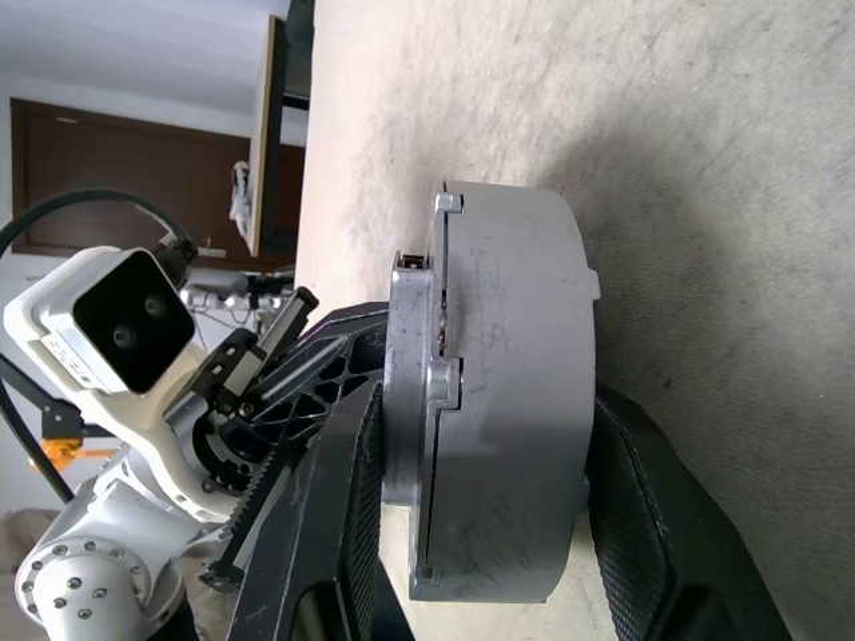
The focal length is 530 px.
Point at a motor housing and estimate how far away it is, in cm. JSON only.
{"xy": [515, 402], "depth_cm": 7.8}
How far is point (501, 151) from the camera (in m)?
0.175
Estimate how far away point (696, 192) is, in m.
0.097
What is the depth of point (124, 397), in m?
0.173
